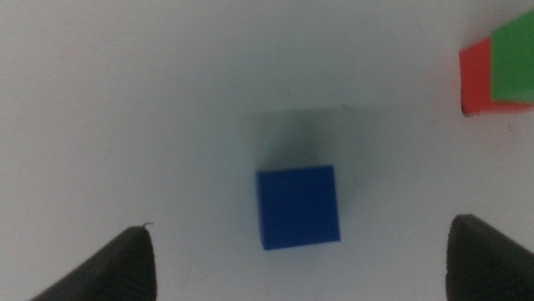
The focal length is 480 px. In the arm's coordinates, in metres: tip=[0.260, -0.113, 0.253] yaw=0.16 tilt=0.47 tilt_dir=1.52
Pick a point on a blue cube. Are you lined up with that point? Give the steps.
Blue cube: at (300, 205)
Spot straight below the gripper: (269, 202)
Offset right in the picture ≈ 0.019 m
Offset up in the picture ≈ -0.003 m
Picture right, in the arm's axes = (cos(yaw), sin(yaw)) = (cos(0.16), sin(0.16)) = (0.987, 0.159)
Picture up, in the arm's axes = (-sin(yaw), cos(yaw)) = (-0.159, 0.987)
Move = offset right × picture right + offset up × picture up = 0.019 × (0.987, 0.159) + (-0.003) × (-0.159, 0.987) = (0.019, 0.000) m
Goal = tip + move = (0.260, -0.113) + (0.019, 0.000) = (0.279, -0.113) m
Distance to move = √(0.019² + 0.000²) = 0.019 m
Lined up (within 0.02 m)? 0.019 < 0.02, so yes
